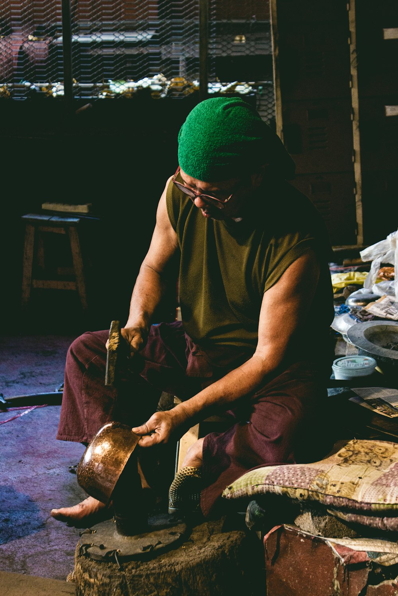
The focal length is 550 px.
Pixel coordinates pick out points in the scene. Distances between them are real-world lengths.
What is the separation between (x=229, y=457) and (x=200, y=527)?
0.30 metres

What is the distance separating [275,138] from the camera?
2.08 m

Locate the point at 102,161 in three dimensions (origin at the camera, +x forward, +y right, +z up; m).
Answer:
(6.20, -1.09, 1.54)

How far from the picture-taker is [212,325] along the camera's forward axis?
7.71 ft

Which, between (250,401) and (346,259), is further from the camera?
(346,259)

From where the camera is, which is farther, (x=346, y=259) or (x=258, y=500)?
(x=346, y=259)

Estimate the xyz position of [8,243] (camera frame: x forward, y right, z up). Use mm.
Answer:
(6355, -2196, 631)

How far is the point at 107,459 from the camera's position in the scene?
1.88 metres

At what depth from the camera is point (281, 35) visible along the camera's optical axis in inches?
211

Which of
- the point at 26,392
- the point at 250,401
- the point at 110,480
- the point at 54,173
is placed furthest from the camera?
the point at 54,173

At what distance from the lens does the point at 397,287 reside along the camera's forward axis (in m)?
3.53

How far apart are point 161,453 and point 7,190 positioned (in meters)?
4.75

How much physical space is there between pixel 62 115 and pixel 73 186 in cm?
80

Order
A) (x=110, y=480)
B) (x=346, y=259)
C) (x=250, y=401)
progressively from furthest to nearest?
(x=346, y=259) → (x=250, y=401) → (x=110, y=480)

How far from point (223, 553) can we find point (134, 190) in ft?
16.0

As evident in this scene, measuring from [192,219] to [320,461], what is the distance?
3.60 ft

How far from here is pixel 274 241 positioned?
6.93ft

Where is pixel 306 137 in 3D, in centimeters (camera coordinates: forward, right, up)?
(548, 107, 160)

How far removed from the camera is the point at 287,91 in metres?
5.44

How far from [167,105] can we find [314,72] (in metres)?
1.53

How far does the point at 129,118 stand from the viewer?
232 inches

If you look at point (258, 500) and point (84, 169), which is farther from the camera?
point (84, 169)

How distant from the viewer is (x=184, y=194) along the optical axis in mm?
2350
